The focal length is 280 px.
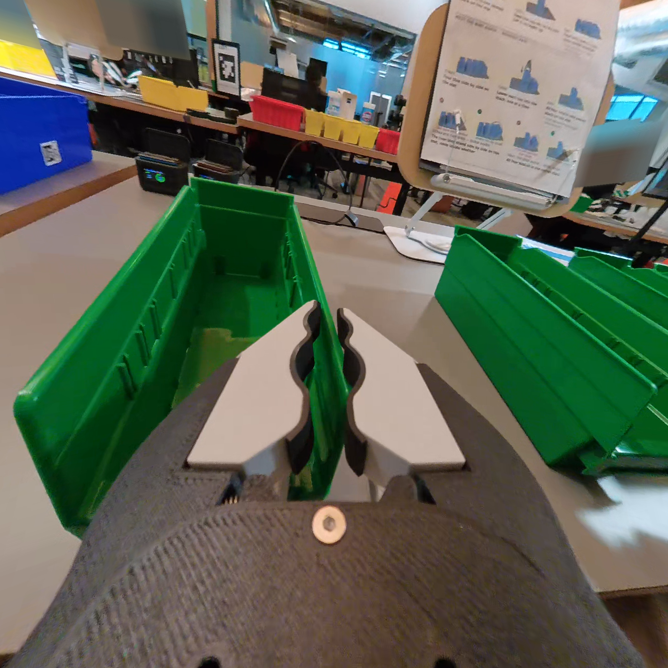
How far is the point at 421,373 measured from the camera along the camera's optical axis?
3.57 inches

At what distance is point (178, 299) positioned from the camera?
20.6 cm

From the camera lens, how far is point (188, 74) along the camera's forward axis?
183.1cm

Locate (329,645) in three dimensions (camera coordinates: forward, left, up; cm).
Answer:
(3.8, 0.1, -4.2)

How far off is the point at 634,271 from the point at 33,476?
70.6 centimetres

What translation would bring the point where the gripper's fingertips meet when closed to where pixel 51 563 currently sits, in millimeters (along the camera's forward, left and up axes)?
(-24, 129, -119)

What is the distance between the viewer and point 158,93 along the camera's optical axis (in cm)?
141.5

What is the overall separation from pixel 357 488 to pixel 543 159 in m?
0.57

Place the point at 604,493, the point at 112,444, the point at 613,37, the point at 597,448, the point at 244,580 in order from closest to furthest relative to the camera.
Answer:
the point at 244,580
the point at 112,444
the point at 597,448
the point at 604,493
the point at 613,37

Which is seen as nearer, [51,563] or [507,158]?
[51,563]

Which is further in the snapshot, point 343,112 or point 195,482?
point 343,112

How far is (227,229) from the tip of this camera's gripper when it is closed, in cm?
21.8

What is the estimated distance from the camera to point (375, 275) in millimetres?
444

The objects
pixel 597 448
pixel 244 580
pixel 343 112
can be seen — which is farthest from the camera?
pixel 343 112

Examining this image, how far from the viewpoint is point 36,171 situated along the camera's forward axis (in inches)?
16.51

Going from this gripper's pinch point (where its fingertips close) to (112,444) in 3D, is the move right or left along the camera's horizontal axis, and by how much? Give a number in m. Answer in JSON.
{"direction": "left", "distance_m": 0.095}

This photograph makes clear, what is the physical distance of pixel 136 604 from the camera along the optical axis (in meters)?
0.04

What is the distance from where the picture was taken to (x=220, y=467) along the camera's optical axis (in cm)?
6.4

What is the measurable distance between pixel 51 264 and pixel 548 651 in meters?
0.43

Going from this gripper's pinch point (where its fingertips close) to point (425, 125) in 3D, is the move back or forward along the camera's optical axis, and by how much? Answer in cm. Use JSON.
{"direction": "forward", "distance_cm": 26.6}

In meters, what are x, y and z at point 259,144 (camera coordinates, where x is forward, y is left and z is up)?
(1.713, 0.454, 1.160)

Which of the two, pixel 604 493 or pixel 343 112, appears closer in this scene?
pixel 604 493

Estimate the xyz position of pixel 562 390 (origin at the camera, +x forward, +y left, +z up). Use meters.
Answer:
(0.217, -0.177, -0.043)

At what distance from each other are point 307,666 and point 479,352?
1.071ft

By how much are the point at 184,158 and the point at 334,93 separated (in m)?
1.66

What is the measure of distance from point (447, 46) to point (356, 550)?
58.8cm

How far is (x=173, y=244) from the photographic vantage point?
205mm
